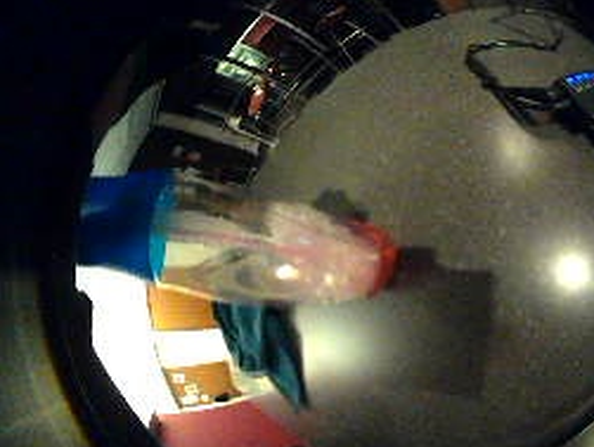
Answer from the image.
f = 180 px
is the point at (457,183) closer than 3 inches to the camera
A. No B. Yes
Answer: A
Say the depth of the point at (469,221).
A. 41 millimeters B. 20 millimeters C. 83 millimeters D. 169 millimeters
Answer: C
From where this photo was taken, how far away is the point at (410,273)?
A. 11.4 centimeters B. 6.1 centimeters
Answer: A
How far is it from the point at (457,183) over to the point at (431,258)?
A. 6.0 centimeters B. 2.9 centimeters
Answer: A
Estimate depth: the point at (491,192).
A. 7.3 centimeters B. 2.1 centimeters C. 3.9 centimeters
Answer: A
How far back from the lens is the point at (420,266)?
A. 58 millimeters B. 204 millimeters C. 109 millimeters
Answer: C
